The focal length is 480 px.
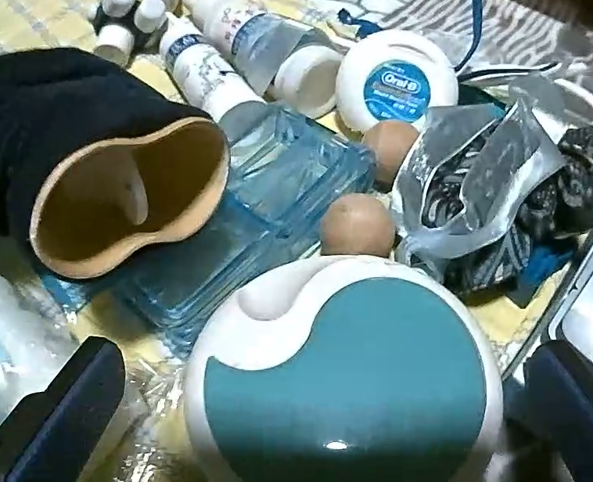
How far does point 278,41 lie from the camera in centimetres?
18.5

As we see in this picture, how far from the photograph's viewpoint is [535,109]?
0.14m

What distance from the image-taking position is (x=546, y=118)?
0.443ft

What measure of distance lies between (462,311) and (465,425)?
31 mm

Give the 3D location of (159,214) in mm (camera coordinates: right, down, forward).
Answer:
(-37, -7, 125)

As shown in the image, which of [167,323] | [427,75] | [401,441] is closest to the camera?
[401,441]

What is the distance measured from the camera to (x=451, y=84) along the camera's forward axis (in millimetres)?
171

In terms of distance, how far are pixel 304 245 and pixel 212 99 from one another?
6.9cm

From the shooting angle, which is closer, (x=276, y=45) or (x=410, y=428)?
(x=410, y=428)

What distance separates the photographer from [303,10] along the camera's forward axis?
24.8cm

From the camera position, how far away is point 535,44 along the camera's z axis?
24.2cm

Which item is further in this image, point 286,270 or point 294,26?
point 294,26

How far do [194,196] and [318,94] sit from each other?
0.264 ft

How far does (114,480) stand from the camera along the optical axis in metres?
0.11

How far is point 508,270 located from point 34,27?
29.2 cm

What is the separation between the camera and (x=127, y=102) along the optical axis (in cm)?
10.8

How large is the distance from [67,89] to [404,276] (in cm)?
10.2

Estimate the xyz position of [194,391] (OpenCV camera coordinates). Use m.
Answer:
(-0.024, 0.036, 0.109)

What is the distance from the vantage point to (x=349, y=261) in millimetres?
128

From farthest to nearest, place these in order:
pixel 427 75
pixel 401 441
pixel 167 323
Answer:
pixel 427 75
pixel 167 323
pixel 401 441

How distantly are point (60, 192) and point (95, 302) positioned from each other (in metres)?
0.06

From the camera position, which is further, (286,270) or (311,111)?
(311,111)

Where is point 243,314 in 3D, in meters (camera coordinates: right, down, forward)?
(-0.013, 0.019, 0.120)
